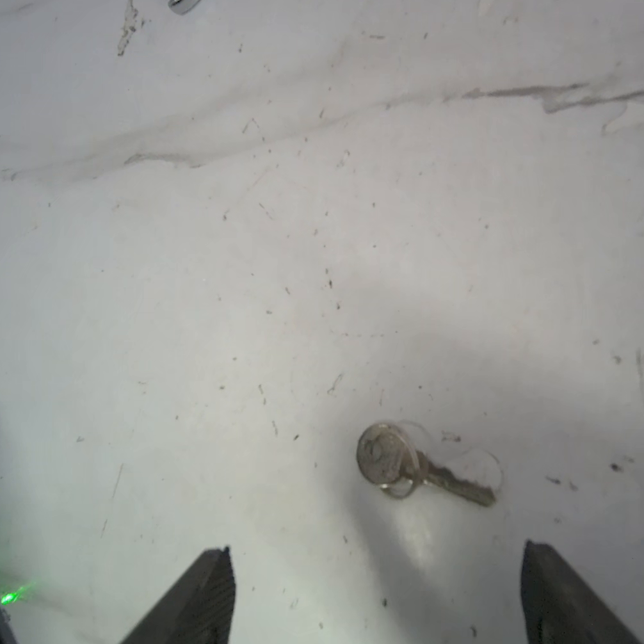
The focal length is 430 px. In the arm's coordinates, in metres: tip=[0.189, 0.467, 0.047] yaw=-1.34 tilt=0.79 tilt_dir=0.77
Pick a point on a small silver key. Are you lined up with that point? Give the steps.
Small silver key: at (394, 466)
Going straight down, the gripper lands at: (411, 537)
Gap right in the picture ≈ -0.005 m
Gap up in the picture ≈ 0.018 m
Picture right, in the arm's axes = (cos(yaw), sin(yaw)) = (cos(-1.34), sin(-1.34)) = (0.229, -0.973)
Picture up, in the arm's axes = (-sin(yaw), cos(yaw)) = (0.973, 0.229)
Move = gap right * picture right + gap up * picture up = -0.005 * (0.229, -0.973) + 0.018 * (0.973, 0.229) = (0.016, 0.009) m
New position = tip + move = (0.189, 0.467) + (0.016, 0.009) = (0.205, 0.476) m
Distance to move = sqrt(0.016^2 + 0.009^2) = 0.018 m
Lined up (within 0.02 m)? 0.018 < 0.02, so yes
